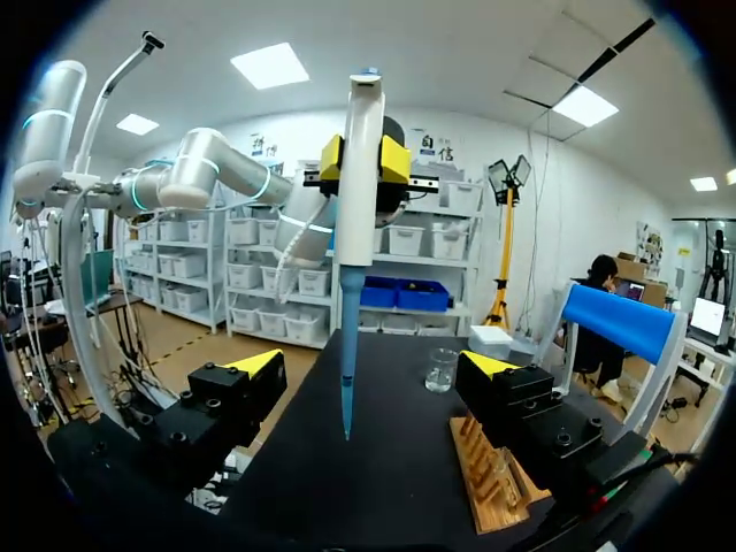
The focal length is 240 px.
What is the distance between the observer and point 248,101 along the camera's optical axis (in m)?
2.085

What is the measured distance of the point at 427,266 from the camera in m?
2.467

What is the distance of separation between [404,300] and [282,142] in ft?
7.362

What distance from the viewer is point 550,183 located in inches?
86.88

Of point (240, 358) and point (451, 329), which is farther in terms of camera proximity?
point (451, 329)

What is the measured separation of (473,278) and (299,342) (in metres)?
1.779

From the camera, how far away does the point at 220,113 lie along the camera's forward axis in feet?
7.269

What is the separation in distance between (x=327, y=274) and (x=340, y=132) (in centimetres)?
157.7

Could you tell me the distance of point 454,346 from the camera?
2.351ft

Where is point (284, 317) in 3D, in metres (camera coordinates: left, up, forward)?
(0.788, -0.441, 2.034)

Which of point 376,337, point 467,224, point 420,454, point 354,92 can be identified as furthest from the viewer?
point 467,224

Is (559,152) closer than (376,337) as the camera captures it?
No

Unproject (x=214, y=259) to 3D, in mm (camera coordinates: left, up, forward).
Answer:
(1726, 99, 2238)

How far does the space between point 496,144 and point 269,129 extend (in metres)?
2.683

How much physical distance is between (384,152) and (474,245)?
2.311 metres

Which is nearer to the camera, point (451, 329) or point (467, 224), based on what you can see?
point (467, 224)

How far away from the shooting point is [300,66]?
1531 mm

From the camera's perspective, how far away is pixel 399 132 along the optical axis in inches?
9.34

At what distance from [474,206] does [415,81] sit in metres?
1.341

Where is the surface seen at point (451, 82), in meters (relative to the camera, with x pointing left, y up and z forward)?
(-0.737, 1.754, 1.703)

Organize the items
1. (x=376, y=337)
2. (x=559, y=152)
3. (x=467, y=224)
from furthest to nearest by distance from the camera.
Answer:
(x=559, y=152), (x=467, y=224), (x=376, y=337)

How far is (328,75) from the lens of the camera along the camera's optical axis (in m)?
1.755

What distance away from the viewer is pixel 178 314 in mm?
2225
